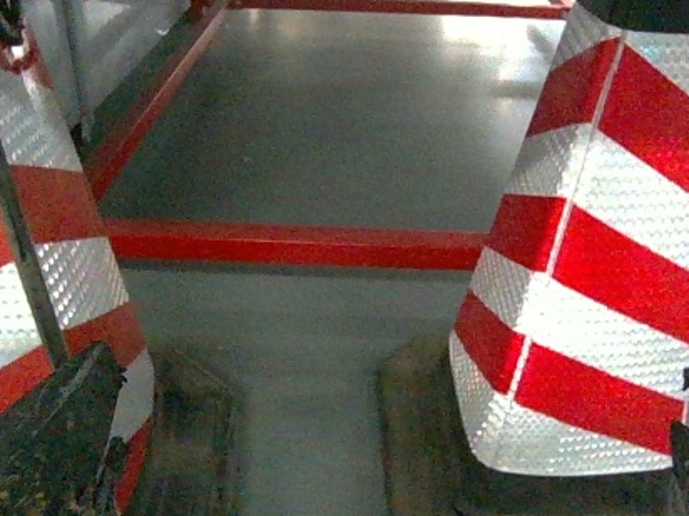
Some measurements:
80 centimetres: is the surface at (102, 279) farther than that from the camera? Nope.
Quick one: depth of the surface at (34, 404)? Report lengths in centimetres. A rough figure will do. About 9 centimetres.
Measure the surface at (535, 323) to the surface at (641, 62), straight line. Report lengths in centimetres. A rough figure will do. About 23 centimetres.
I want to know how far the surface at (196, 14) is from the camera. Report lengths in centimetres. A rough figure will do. About 202 centimetres.
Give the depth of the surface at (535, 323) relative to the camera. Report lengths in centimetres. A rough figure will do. About 57 centimetres.
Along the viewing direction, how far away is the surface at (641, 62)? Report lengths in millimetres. About 473 millimetres.
